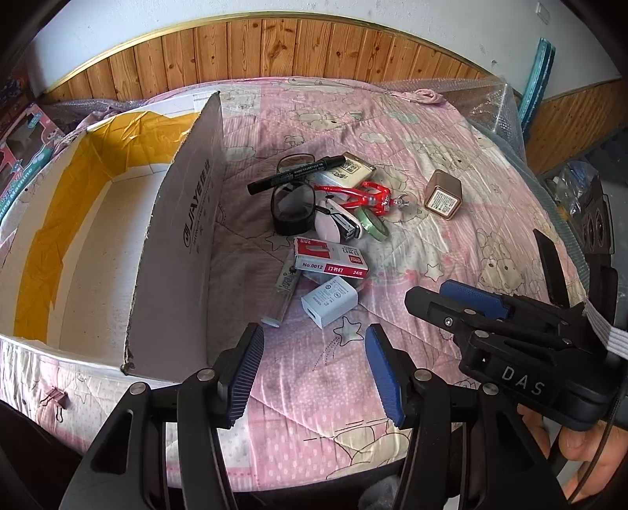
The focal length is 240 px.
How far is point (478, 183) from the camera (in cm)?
38.8
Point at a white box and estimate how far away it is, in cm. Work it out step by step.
Pixel: (334, 298)
Edges: (308, 315), (352, 286)
Size in pixels = √((352 - 308)² + (315 - 286)²) = 53 px
Physical size ≈ 4.6 cm
Distance from the camera = focal length × physical size / size in pixels = 240 × 4.6 / 53 = 20.8 cm
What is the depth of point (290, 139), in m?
0.369
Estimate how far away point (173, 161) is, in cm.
13.7
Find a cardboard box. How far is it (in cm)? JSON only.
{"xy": [118, 270], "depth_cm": 21.6}
